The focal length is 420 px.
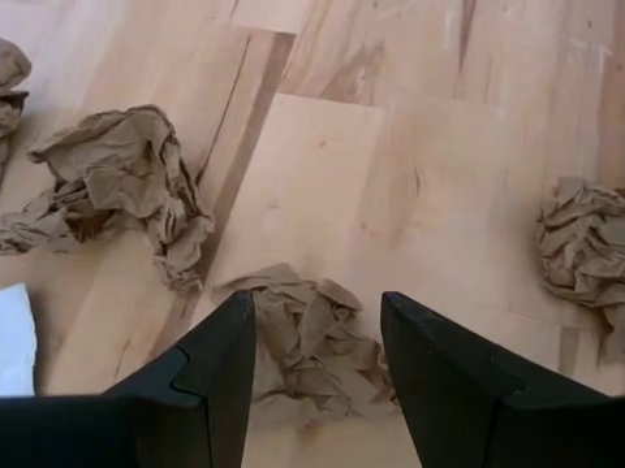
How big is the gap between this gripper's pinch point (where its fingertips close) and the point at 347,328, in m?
0.03

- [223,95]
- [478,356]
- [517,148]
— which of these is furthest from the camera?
[223,95]

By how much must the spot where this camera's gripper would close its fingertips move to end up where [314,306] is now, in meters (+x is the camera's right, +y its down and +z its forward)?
(-0.002, 0.002, 0.019)

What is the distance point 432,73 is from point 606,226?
8.3cm

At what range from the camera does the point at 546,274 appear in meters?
0.14

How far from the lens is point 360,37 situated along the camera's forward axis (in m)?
0.18

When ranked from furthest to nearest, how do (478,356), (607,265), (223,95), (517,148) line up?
(223,95) > (517,148) > (607,265) > (478,356)

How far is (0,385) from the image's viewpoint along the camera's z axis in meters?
0.14

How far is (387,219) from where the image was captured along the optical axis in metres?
0.15

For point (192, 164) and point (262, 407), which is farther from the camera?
point (192, 164)

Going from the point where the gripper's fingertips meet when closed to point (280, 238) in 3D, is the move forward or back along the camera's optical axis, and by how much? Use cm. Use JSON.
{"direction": "forward", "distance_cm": 4.3}

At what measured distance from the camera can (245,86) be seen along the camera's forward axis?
17.7cm

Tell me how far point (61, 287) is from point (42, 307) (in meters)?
0.01

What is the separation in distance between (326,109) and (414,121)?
0.03 meters

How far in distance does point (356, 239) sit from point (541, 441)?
101 millimetres

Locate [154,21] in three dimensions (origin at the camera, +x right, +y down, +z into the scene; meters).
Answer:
(-0.075, -0.101, 0.196)

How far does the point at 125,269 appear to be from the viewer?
15.5 cm

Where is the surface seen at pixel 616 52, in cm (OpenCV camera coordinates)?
(11.2, -6.7, 16.3)

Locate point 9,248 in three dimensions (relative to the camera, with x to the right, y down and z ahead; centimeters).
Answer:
(-10.4, 0.5, 13.7)

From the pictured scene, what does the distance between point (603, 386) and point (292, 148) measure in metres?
0.13

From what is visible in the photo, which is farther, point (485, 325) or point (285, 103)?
point (285, 103)

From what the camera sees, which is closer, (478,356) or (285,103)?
(478,356)

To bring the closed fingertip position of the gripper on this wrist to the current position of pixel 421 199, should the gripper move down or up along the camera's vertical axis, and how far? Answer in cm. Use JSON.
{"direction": "up", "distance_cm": 3.3}

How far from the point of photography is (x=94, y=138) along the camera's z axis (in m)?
0.14

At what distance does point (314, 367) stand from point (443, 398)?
6.0 centimetres

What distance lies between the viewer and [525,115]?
0.521ft

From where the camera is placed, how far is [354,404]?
131 millimetres
